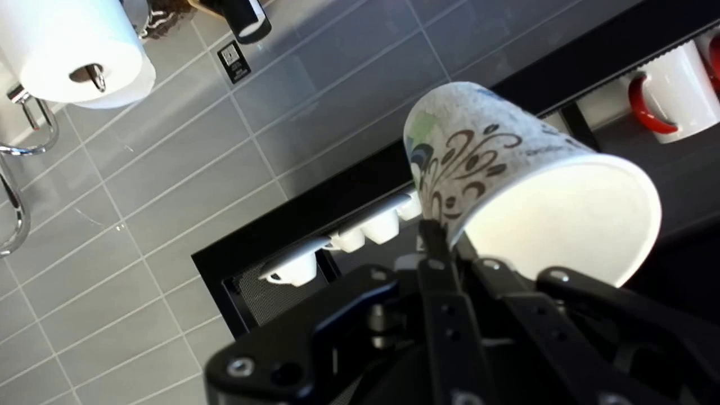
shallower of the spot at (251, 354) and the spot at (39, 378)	The spot at (251, 354).
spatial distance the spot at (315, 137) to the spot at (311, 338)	0.670 m.
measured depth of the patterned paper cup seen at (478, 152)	0.156 m.
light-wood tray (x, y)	No light-wood tray in this image.
